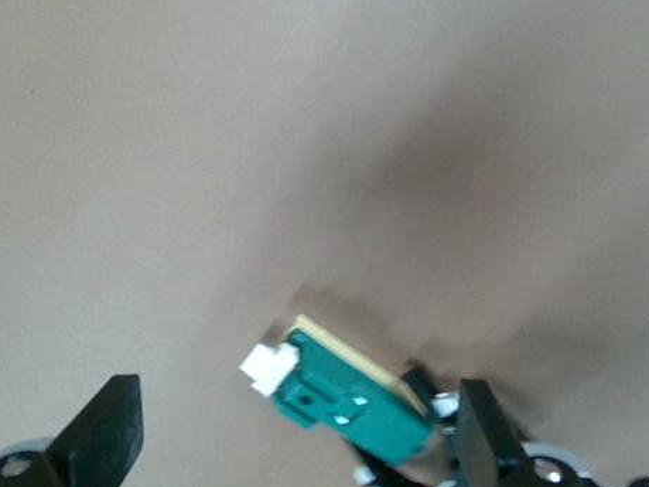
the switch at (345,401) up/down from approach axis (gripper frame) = 99 mm down
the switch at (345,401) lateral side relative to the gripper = Right
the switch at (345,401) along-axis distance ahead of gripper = 183 mm
